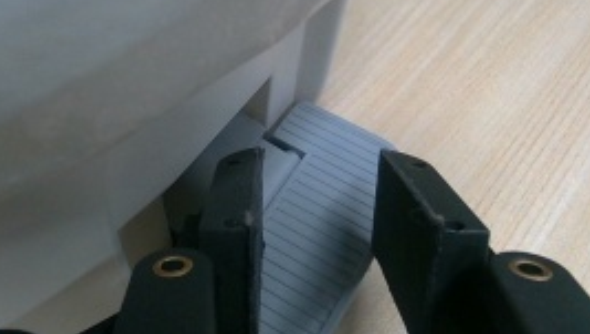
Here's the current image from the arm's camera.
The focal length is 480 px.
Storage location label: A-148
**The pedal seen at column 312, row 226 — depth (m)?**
~0.101 m

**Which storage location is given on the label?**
Location A-148

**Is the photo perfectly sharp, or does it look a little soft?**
The photo looks a little soft and low in resolution.

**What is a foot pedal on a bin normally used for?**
It is normally pressed with a foot to open the bin's lid.

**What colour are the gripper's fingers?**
The gripper's fingers are black.

